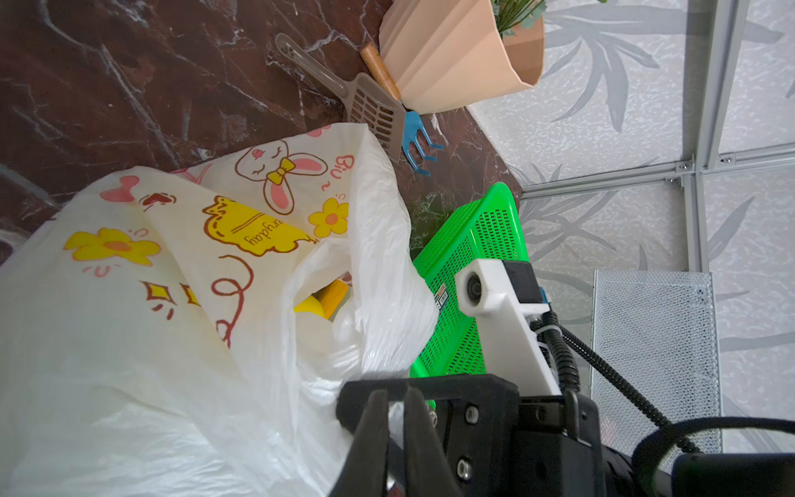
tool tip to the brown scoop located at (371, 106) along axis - 39.0 cm.
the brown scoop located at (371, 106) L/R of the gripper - Left.
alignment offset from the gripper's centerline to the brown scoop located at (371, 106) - Left by 3.6 cm and up by 7.6 cm.
